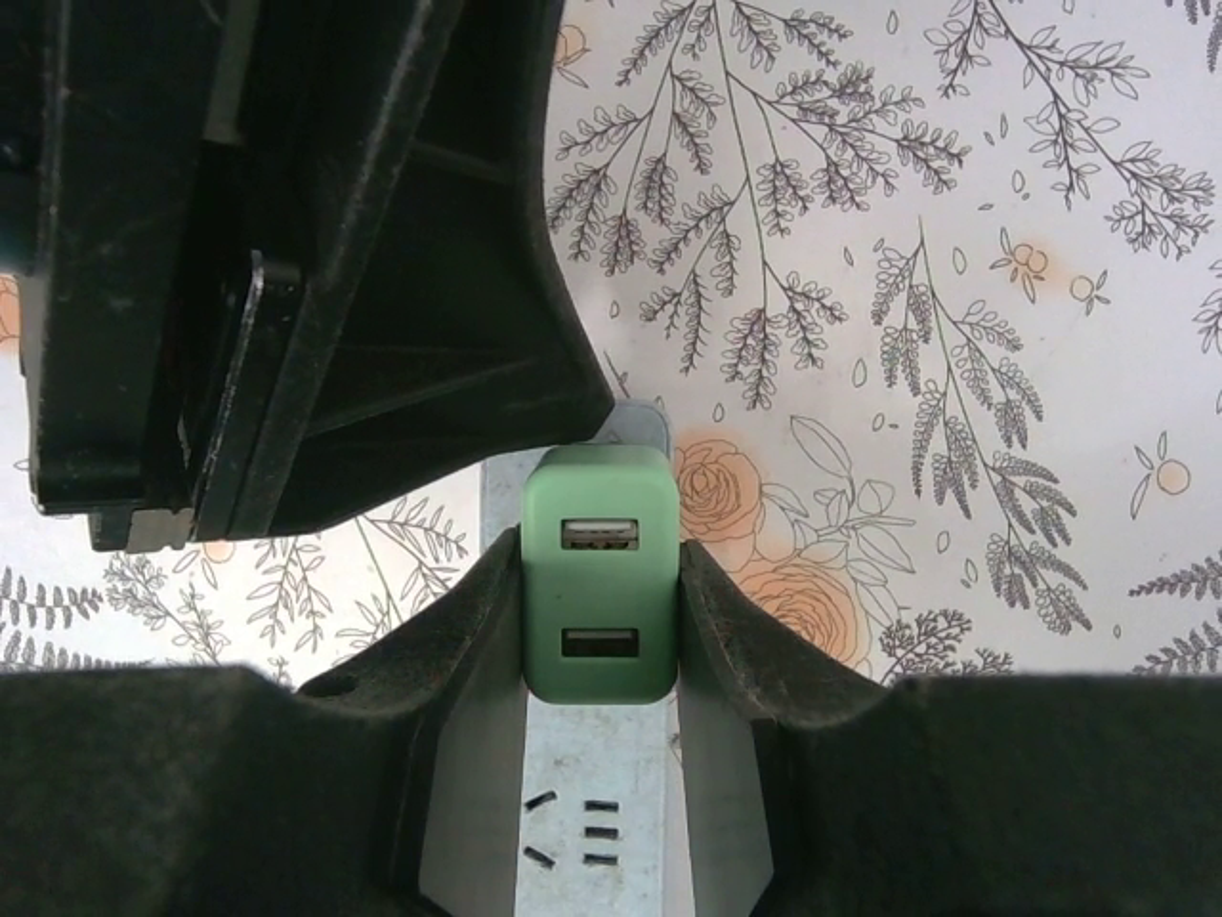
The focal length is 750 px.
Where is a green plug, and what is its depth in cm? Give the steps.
Pixel: (600, 505)
Endpoints: (524, 575), (676, 575)
Size in the image = 676 − 524 = 152 px
Real size ≈ 2.6 cm
Distance = focal length × real size / size in the image = 750 × 2.6 / 152 = 12.8 cm
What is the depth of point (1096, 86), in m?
0.183
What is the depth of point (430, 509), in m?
0.201
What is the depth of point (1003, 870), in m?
0.030
